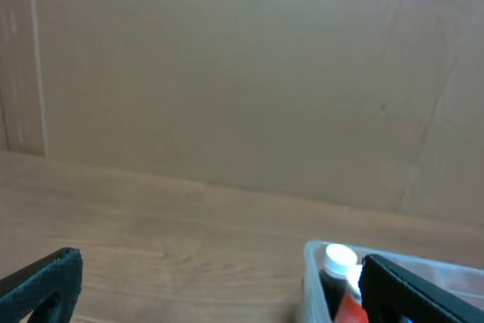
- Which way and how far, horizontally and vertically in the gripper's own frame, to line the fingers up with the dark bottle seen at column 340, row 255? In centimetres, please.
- Move the gripper 12.1 cm to the right and 14.0 cm down.
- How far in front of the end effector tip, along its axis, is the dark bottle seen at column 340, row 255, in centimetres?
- I'd say 15.0 cm.
